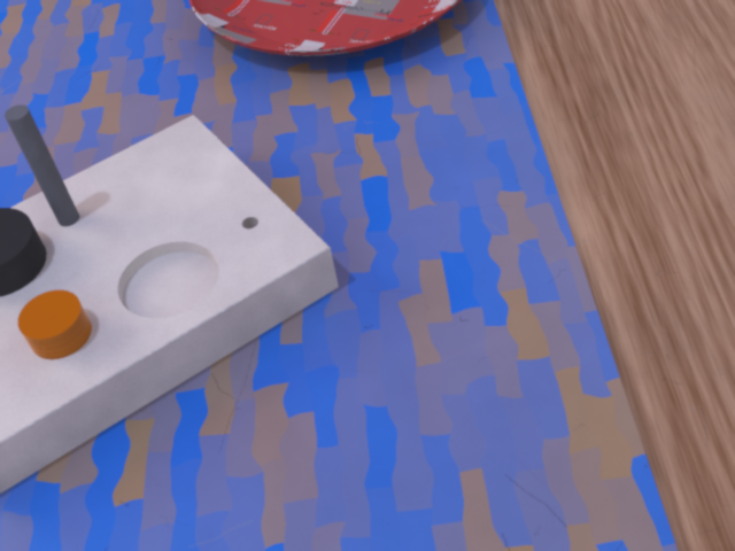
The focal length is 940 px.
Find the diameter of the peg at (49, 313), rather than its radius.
2cm.

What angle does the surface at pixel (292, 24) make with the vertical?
90 degrees.

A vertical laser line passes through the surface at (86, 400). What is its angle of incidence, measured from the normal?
89 degrees.

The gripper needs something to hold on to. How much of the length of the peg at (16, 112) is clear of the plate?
6cm.

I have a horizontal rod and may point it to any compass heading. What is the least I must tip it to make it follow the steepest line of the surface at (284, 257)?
0 degrees.

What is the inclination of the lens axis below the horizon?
48 degrees.

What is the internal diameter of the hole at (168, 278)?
4cm.

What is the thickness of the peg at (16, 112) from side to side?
1cm.

